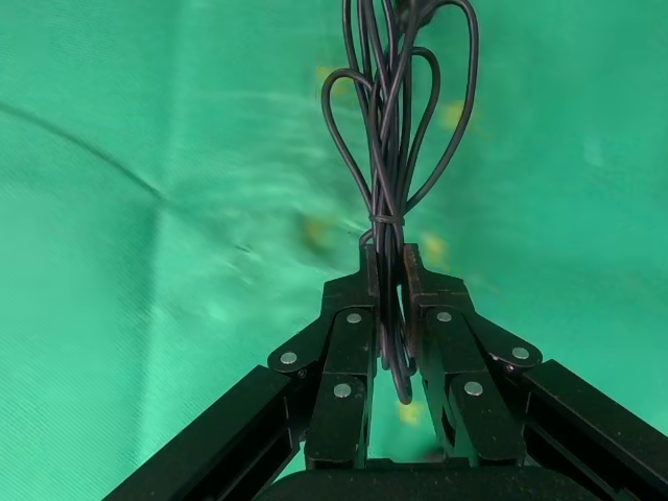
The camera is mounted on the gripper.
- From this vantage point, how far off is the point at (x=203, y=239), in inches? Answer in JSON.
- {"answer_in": 7.0}
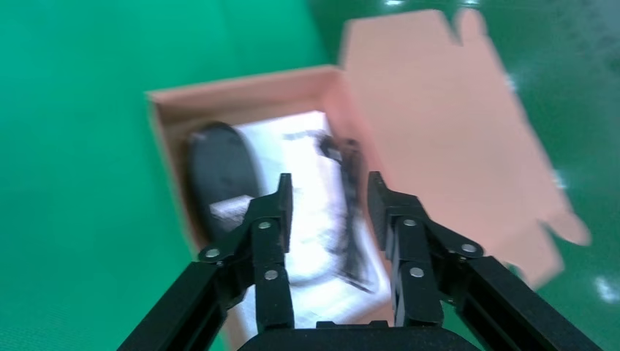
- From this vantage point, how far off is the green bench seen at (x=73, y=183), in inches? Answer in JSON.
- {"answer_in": 10.4}
